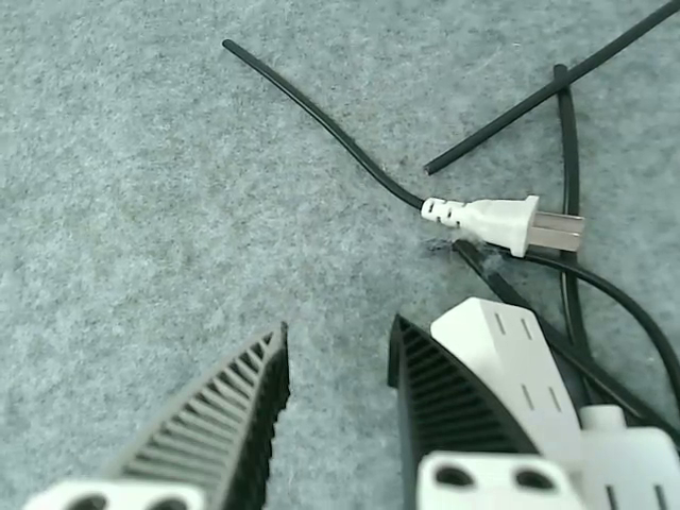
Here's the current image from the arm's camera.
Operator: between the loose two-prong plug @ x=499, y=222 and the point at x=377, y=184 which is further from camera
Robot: The point at x=377, y=184.
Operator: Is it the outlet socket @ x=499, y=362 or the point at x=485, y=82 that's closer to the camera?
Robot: The outlet socket @ x=499, y=362.
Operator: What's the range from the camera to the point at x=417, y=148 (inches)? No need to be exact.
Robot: 8 inches.
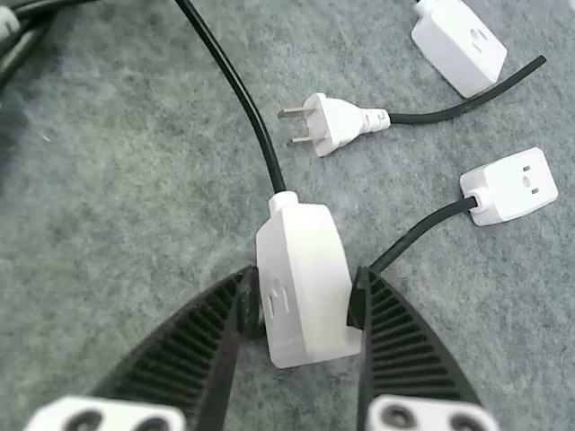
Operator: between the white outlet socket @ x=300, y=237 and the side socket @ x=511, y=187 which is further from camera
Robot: The side socket.
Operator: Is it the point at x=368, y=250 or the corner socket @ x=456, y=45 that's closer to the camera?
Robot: The point at x=368, y=250.
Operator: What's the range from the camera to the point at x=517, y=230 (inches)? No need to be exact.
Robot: 9 inches.
